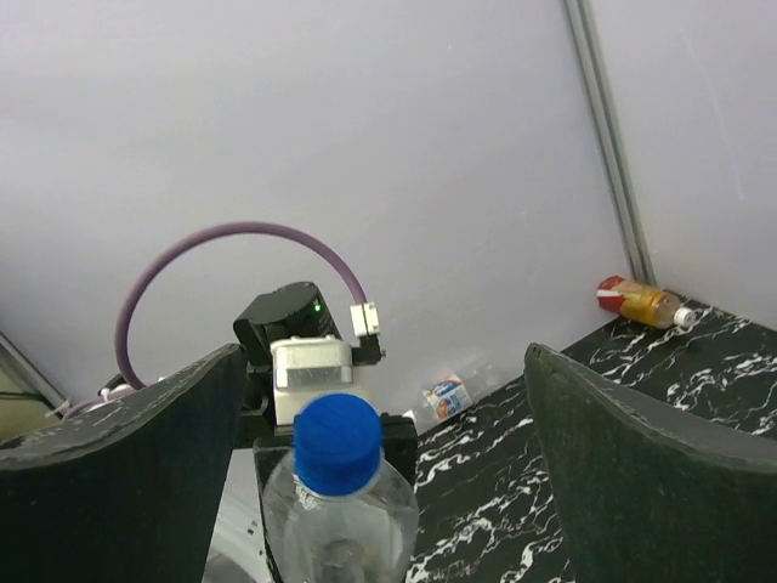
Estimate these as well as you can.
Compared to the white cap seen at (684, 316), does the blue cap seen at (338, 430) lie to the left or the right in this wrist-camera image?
left
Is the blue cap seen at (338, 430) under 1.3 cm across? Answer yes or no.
no
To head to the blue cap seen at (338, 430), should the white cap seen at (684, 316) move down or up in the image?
down
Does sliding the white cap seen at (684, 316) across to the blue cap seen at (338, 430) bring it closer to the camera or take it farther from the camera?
closer
